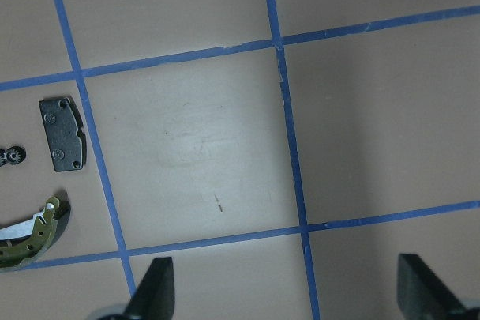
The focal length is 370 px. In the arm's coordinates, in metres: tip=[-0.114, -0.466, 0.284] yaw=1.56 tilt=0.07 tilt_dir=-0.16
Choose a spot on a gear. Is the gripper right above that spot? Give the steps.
Gear: pixel (14, 154)
Where the gripper would land: (268, 136)
Error right in the image ≈ -0.312 m
Error up in the image ≈ -0.013 m
Image right, in the arm's axes = (cos(yaw), sin(yaw)) = (cos(1.56), sin(1.56)) = (0.011, 1.000)
Image up, in the arm's axes = (-sin(yaw), cos(yaw)) = (-1.000, 0.011)
Move = error right · image right + error up · image up = -0.312 · (0.011, 1.000) + (-0.013) · (-1.000, 0.011) = (0.010, -0.312) m
Target = tip + move = (-0.114, -0.466) + (0.010, -0.312) = (-0.104, -0.778) m
Distance to move = √(0.010² + (-0.312)²) = 0.312 m
Lined up (within 0.02 m)? 0.312 ≥ 0.02, so no
